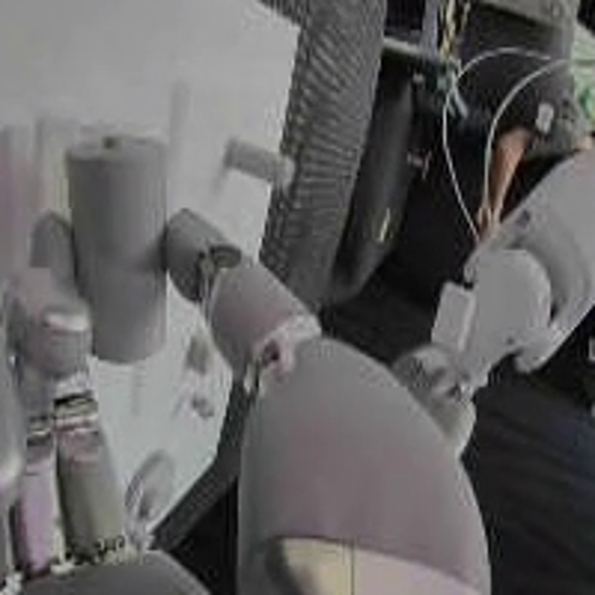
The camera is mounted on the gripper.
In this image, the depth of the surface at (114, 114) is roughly 156 mm.
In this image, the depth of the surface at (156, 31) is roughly 165 mm.
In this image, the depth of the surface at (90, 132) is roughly 144 mm.
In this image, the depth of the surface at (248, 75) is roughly 255 mm.
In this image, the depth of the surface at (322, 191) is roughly 528 mm.
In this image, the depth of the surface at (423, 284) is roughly 2626 mm.
